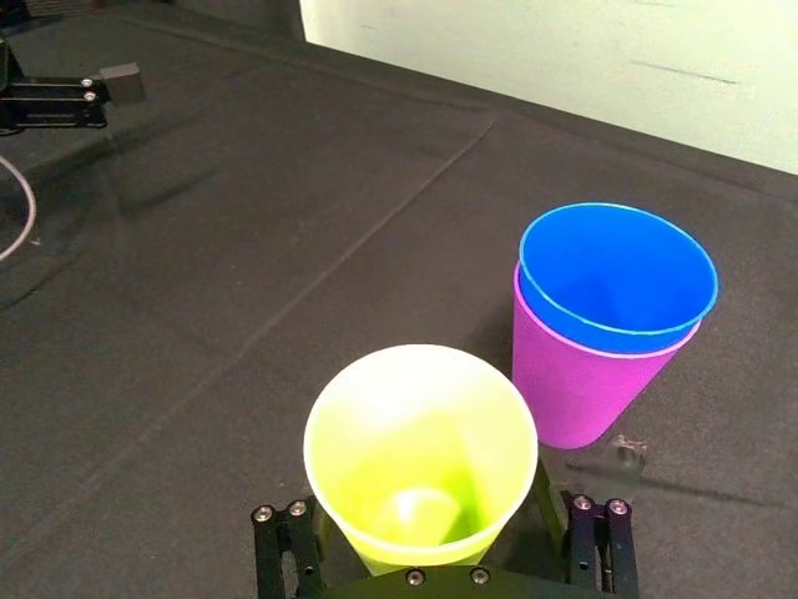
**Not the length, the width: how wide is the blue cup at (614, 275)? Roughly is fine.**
It's about 0.06m across.

